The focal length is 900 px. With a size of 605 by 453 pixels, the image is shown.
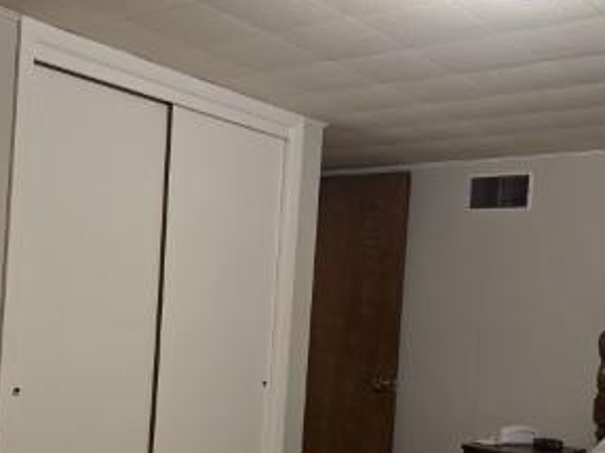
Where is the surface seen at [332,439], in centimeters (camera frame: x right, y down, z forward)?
(17, 119, 490)

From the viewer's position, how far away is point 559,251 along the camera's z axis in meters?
4.35

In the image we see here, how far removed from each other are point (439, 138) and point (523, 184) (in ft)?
1.94

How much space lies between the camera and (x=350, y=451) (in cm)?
482

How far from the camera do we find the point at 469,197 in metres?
4.69

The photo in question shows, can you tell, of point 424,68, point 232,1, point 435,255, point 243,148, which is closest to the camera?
point 232,1

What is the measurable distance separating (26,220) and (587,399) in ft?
8.76

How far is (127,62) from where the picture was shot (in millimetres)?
3236

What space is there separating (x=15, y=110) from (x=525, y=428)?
2.61m

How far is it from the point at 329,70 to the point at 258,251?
0.93m

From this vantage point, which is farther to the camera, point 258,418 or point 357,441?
point 357,441

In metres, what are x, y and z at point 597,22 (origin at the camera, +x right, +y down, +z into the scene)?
(0.82, -0.56, 2.57)

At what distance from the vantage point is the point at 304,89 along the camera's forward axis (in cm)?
353

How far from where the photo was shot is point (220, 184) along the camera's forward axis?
3663 mm

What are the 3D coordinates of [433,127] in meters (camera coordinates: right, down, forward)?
(0.57, -0.43, 4.00)

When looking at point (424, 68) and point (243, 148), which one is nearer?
point (424, 68)

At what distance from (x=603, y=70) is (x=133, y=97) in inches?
64.2

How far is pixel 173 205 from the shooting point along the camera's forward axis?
346cm

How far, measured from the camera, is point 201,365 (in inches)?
140

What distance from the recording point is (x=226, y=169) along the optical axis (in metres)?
3.69

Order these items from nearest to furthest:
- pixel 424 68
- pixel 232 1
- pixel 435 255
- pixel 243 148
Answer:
pixel 232 1 < pixel 424 68 < pixel 243 148 < pixel 435 255

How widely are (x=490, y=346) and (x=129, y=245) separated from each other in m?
2.06

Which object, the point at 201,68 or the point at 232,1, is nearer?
the point at 232,1
